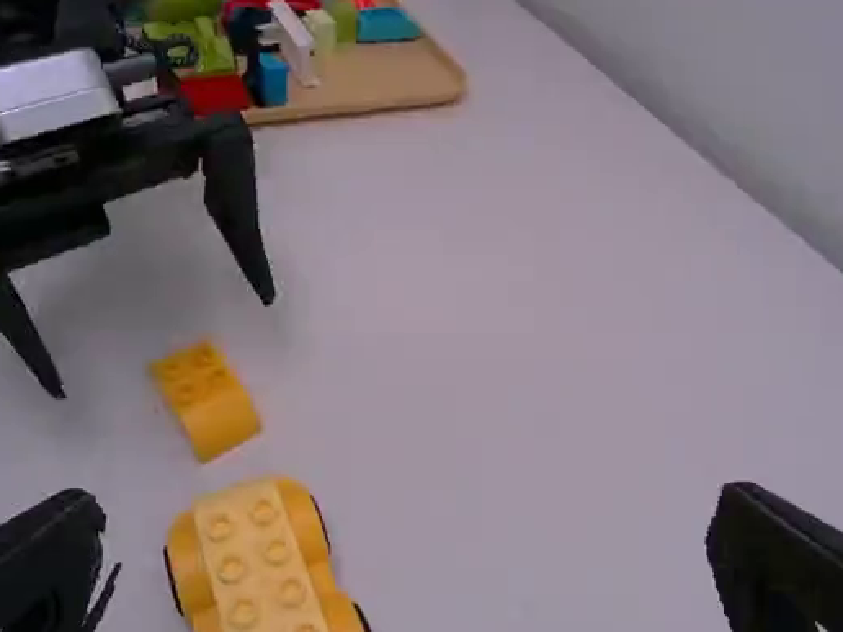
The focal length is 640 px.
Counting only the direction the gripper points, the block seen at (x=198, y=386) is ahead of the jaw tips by 0.178 m.
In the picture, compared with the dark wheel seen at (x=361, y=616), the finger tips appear higher.
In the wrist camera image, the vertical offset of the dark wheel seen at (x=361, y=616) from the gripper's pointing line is 0.134 m down.
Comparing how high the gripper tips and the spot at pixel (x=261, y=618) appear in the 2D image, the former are higher.
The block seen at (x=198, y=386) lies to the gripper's left.
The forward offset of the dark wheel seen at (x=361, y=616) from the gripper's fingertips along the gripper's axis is 0.085 m.
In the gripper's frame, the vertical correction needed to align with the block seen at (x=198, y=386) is 0.099 m down.
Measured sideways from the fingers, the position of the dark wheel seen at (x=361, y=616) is 0.017 m left.
